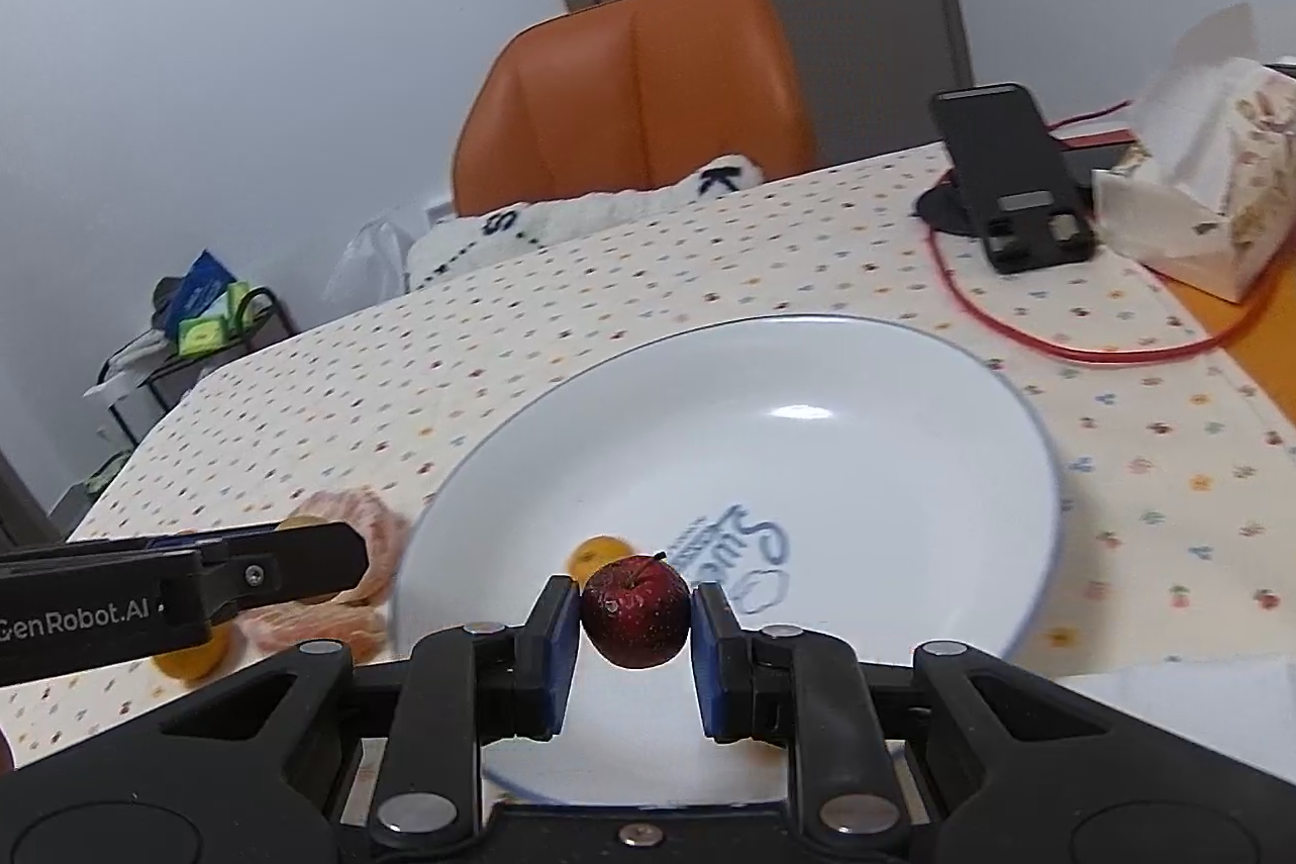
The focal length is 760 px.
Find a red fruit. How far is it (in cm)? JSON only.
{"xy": [631, 603], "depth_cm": 13.1}
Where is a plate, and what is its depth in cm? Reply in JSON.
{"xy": [862, 484], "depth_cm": 24.8}
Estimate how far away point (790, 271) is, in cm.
41.5
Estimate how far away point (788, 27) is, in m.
1.543
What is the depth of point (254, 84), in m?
1.588
